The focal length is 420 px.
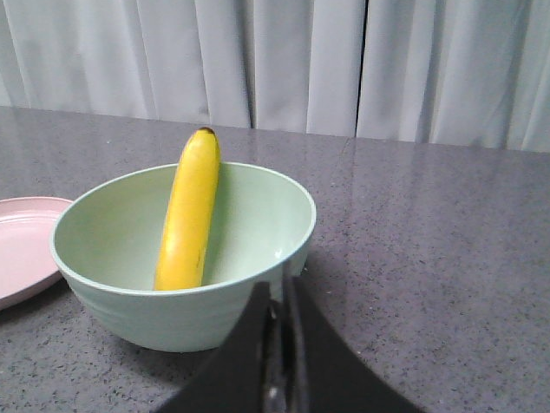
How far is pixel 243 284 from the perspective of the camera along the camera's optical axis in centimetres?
25.9

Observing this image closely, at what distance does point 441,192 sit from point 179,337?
1.356 ft

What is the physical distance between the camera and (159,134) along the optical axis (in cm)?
79.1

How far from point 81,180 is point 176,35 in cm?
32.8

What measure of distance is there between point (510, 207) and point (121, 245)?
0.446 meters

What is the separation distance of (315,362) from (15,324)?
0.373 m

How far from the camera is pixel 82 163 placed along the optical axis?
676 mm

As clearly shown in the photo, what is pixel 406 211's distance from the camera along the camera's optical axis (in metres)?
0.519

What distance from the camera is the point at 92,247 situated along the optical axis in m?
0.358

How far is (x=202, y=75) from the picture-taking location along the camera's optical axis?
791mm

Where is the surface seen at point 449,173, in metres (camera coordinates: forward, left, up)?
(0.610, -0.251, 0.047)

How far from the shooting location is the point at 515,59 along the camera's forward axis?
0.626m

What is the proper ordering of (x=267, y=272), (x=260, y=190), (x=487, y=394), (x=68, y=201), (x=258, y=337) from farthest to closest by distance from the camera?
(x=68, y=201) → (x=260, y=190) → (x=487, y=394) → (x=267, y=272) → (x=258, y=337)

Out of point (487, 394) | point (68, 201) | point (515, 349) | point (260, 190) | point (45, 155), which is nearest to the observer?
point (487, 394)

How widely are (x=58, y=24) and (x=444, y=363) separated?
0.883 m

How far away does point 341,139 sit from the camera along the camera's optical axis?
29.41 inches

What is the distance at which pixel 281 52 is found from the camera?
737 mm

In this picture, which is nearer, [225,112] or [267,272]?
[267,272]

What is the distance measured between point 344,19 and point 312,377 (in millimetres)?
697

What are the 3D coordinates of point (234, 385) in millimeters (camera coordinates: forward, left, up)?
(69, 6, -29)

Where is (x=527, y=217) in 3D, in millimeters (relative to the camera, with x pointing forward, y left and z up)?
(500, -295, -13)

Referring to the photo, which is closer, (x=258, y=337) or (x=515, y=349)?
(x=258, y=337)

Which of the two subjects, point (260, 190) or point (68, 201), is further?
point (68, 201)
